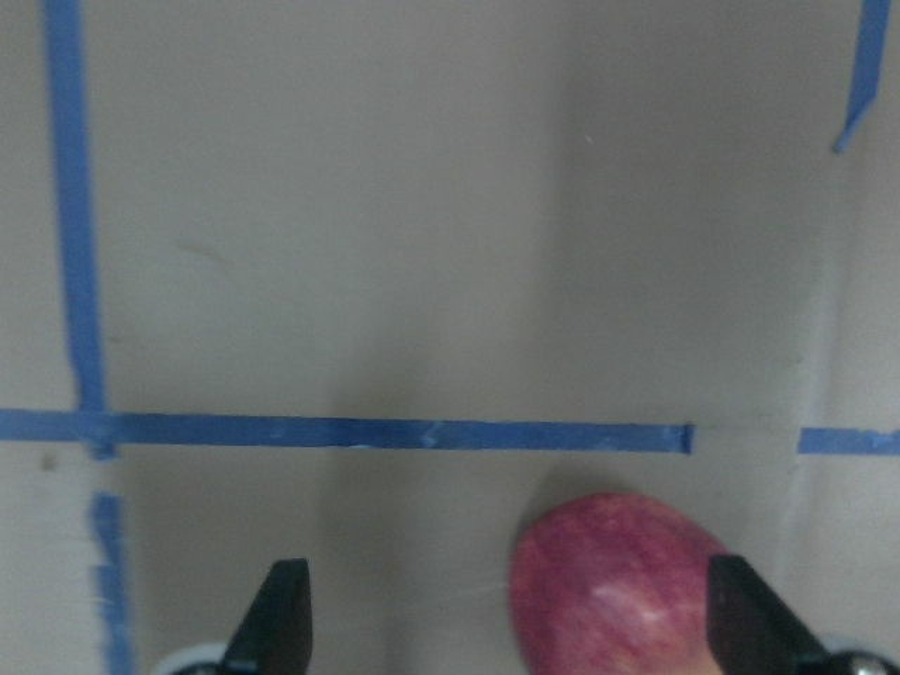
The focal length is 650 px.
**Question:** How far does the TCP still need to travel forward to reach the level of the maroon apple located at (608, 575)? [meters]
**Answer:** Around 0.023 m forward.

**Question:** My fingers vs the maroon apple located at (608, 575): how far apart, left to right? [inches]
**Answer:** Looks like 1.2 in right.

